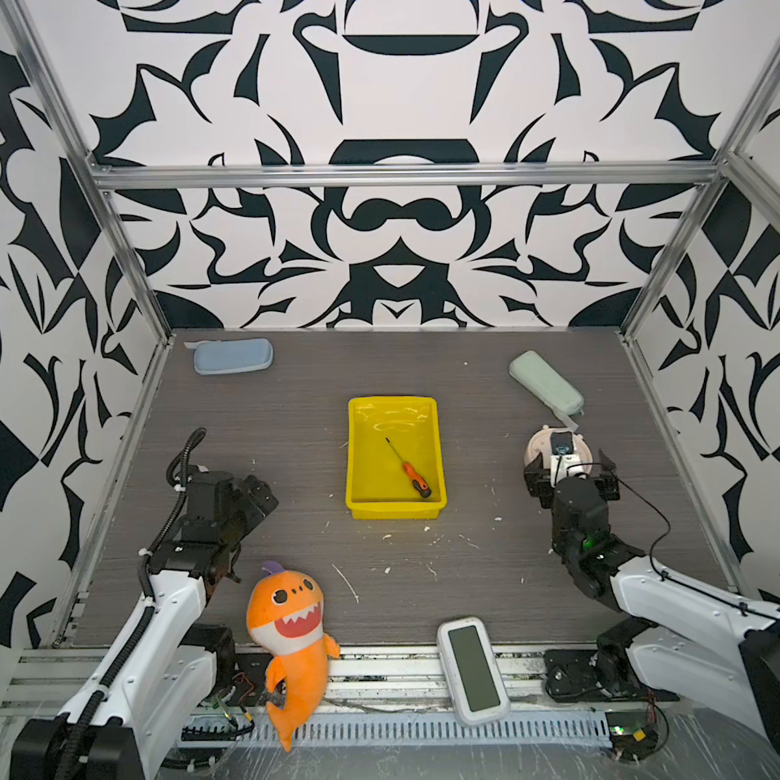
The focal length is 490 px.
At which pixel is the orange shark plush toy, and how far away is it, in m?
(285, 609), 0.741 m
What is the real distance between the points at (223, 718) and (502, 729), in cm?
39.9
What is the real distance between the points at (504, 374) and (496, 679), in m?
0.636
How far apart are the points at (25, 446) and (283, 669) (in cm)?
54.5
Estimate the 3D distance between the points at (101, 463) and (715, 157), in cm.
135.4
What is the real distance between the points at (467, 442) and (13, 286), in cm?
84.9
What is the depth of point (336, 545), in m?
0.898
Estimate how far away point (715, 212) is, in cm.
98.6
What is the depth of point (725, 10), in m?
0.763
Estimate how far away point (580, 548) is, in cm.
66.7
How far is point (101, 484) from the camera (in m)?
1.029
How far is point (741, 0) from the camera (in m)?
0.759
